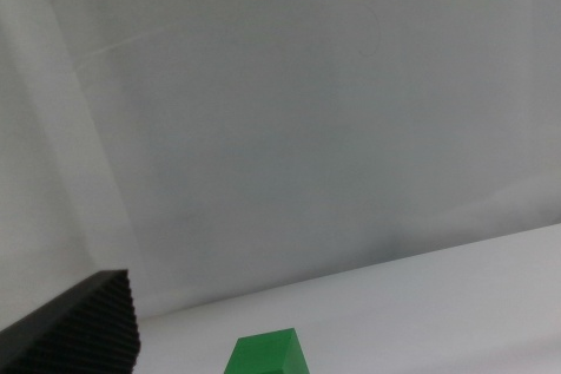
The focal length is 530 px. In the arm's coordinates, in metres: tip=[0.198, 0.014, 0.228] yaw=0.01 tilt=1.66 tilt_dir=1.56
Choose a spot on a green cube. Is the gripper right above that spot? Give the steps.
Green cube: at (266, 354)
Going straight down, the gripper lands: below the image
Gap right in the image: about -0.105 m
Gap up in the image: about 0.255 m
Image right, in the arm's axes = (cos(yaw), sin(yaw)) = (cos(0.01), sin(0.01)) = (1.000, 0.010)
Image up, in the arm's axes = (-sin(yaw), cos(yaw)) = (-0.010, 1.000)
Move = gap right * image right + gap up * image up = -0.105 * (1.000, 0.010) + 0.255 * (-0.010, 1.000) = (-0.108, 0.254) m
Target = tip + move = (0.198, 0.014) + (-0.108, 0.254) = (0.090, 0.268) m
Length of the move = sqrt((-0.108)^2 + 0.254^2) = 0.276 m
Lined up (within 0.02 m)? 0.276 >= 0.02, so no
